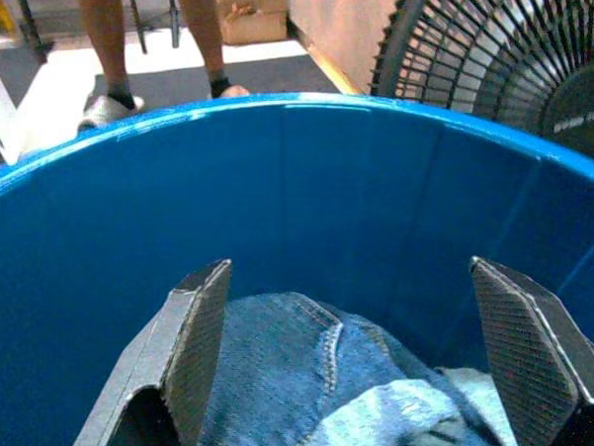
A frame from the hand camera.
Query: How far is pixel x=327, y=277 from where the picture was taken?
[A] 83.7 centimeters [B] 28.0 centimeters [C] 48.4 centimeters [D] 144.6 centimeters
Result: B
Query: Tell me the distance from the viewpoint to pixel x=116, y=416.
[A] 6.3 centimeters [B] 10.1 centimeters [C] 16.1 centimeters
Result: A
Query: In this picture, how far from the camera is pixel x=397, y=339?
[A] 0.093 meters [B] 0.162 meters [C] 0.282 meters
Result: C
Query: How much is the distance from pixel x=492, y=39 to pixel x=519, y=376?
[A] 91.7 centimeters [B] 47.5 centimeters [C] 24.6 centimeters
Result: C
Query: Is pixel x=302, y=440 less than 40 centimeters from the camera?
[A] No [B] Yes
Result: B
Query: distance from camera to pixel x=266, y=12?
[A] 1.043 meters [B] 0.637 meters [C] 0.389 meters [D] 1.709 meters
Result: D
